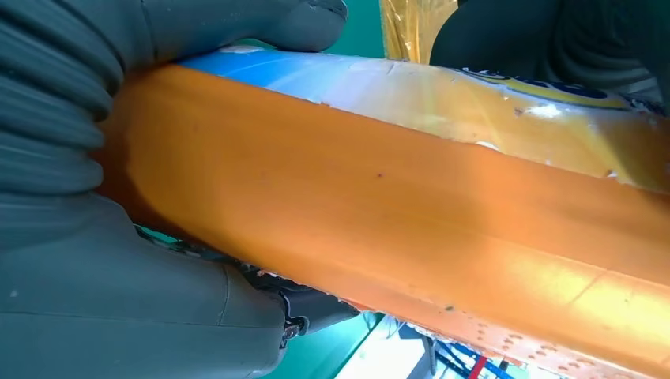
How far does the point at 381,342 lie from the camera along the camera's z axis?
800mm
